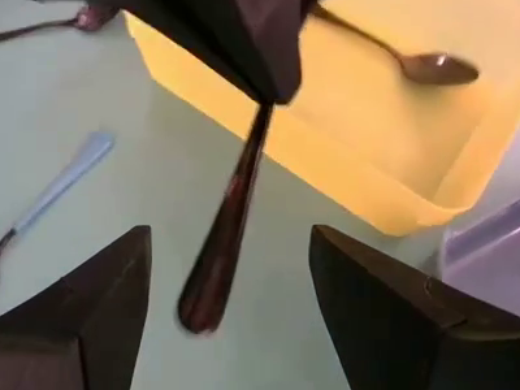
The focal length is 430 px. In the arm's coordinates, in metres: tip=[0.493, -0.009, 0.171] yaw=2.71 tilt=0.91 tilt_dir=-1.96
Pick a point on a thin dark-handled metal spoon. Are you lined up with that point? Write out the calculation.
Thin dark-handled metal spoon: pixel (226, 230)
Going straight down, the gripper lands at: (240, 270)
Error right in the image ≈ -0.004 m
Error up in the image ≈ 0.010 m
Image right, in the arm's axes = (cos(yaw), sin(yaw)) = (cos(2.71), sin(2.71)) = (-0.908, 0.418)
Image up, in the arm's axes = (-sin(yaw), cos(yaw)) = (-0.418, -0.908)
Move = error right × image right + error up × image up = -0.004 × (-0.908, 0.418) + 0.010 × (-0.418, -0.908) = (-0.001, -0.011) m
Goal = tip + move = (0.493, -0.009) + (-0.001, -0.011) = (0.492, -0.020) m
Length of the move = √((-0.001)² + (-0.011)²) = 0.011 m
Lined up (within 0.02 m)? 0.011 < 0.02, so yes
